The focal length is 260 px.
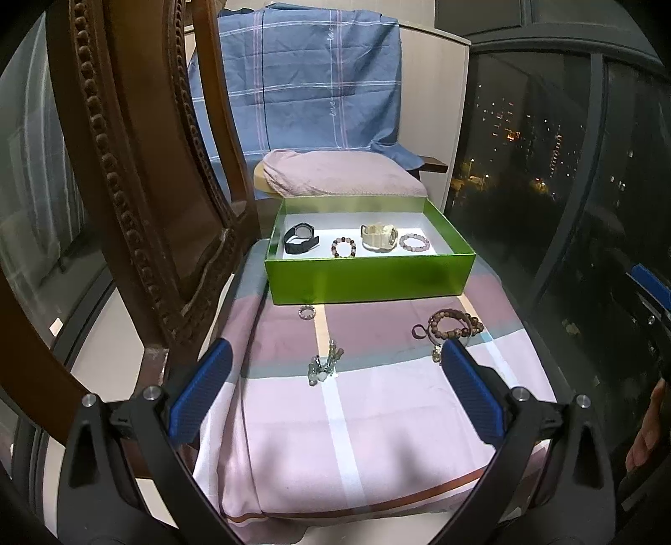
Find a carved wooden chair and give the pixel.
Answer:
[138, 188]

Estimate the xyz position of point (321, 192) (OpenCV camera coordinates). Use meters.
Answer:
(-0.026, -0.146, 0.494)

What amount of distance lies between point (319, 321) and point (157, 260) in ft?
0.68

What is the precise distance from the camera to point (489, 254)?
1.03 meters

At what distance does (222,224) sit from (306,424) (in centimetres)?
24.6

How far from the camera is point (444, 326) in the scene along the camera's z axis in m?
0.31

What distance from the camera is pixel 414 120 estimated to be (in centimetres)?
103.9

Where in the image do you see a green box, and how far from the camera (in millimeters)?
[369, 281], 323 millimeters

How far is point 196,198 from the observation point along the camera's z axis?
0.23 meters

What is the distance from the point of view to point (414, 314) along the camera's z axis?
1.068 ft

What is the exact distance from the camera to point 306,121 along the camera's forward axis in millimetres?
960

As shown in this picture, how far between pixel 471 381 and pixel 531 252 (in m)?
0.97

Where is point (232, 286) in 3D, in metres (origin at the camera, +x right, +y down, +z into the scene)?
(-0.137, 0.027, 0.325)

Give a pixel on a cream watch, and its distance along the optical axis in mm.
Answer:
[378,237], 426 mm

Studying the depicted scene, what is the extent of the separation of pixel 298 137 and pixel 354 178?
23.60 inches

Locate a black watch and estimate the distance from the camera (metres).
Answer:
(300, 237), 0.465 metres

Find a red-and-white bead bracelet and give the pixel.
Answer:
[344, 246]

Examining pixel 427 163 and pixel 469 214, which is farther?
pixel 469 214

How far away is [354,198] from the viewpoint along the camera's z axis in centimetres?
46.9

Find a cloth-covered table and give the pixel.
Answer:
[377,419]

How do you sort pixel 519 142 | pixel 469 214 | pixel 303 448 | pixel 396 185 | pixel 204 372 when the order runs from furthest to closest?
pixel 469 214 > pixel 519 142 > pixel 396 185 > pixel 303 448 > pixel 204 372

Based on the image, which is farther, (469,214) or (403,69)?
(469,214)

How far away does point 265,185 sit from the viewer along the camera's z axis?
541 millimetres
